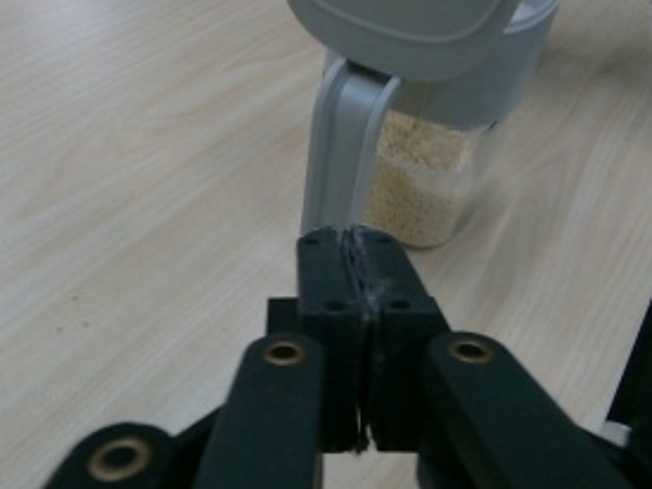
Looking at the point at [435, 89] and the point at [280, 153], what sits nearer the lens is the point at [435, 89].
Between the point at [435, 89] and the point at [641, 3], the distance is 37.0cm.
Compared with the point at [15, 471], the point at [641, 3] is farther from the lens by 27.0cm.
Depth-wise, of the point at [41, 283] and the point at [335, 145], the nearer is the point at [335, 145].
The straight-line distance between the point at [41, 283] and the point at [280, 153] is 12.9cm.
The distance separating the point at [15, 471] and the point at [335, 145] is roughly 14.4cm.
